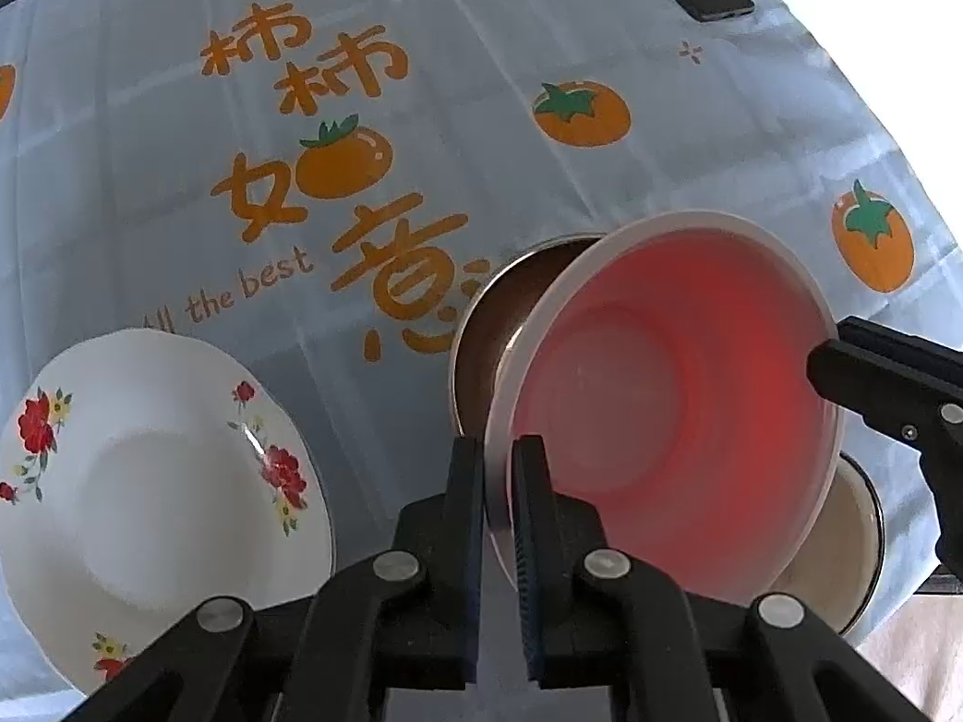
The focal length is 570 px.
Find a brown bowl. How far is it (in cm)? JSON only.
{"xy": [501, 306], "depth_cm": 23.3}
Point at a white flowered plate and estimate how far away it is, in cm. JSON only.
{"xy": [152, 485], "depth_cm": 22.3}
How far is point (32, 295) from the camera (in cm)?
26.0
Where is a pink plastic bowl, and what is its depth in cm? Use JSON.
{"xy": [656, 368], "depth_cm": 18.2}
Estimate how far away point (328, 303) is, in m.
0.28
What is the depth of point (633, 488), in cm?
18.1
